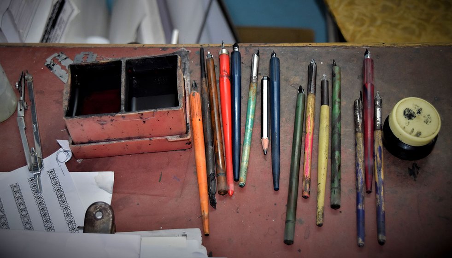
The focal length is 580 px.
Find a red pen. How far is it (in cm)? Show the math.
Position in the image: (226, 113)
Edge pixels: (222, 42), (231, 196)
Apparent span = √((231 - 222)² + (196 - 42)²) = 154 px
Actual span ≈ 16.3 cm
Distance from the camera = focal length × actual span / apparent span = 580 × 16.3 / 154 = 61.4 cm
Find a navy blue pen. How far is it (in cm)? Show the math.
Position in the image: (275, 119)
Edge pixels: (273, 51), (276, 189)
Apparent span = √((276 - 273)² + (189 - 51)²) = 138 px
Actual span ≈ 14.6 cm
Distance from the camera = focal length × actual span / apparent span = 580 × 14.6 / 138 = 61.4 cm
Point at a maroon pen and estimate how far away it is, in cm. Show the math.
Position in the image: (368, 118)
Edge pixels: (366, 49), (368, 193)
Apparent span = √((368 - 366)² + (193 - 49)²) = 144 px
Actual span ≈ 14.9 cm
Distance from the camera = focal length × actual span / apparent span = 580 × 14.9 / 144 = 60.0 cm
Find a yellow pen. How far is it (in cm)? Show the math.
Position in the image: (322, 153)
Edge pixels: (319, 226), (324, 74)
Apparent span = √((324 - 319)² + (226 - 74)²) = 152 px
Actual span ≈ 15.5 cm
Distance from the camera = focal length × actual span / apparent span = 580 × 15.5 / 152 = 59.1 cm
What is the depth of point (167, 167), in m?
0.600
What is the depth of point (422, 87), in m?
0.628
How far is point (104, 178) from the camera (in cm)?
59.4
